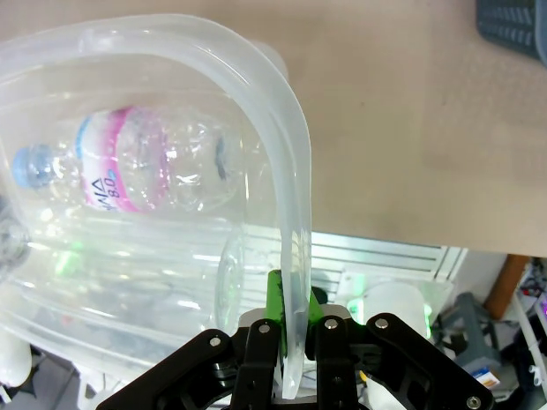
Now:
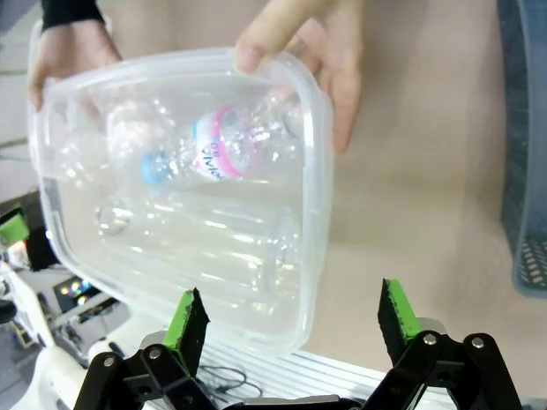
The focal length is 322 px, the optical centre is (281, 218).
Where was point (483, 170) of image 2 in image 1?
out of view
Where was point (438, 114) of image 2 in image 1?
out of view
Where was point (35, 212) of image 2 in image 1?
out of view
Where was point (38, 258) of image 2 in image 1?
out of view
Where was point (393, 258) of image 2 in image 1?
[350, 68]
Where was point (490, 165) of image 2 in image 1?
out of view
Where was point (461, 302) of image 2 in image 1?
[439, 125]
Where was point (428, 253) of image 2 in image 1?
[395, 59]
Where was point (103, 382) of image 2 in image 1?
on the gripper
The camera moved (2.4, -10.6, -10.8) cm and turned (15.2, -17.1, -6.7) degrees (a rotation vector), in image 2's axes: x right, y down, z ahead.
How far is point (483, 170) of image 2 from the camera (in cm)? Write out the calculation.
Same point in image 1: out of view, so can't triangulate
Depth ≈ 30.3 cm
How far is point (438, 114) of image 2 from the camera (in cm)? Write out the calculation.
Same point in image 1: out of view, so can't triangulate
Depth ≈ 30.7 cm
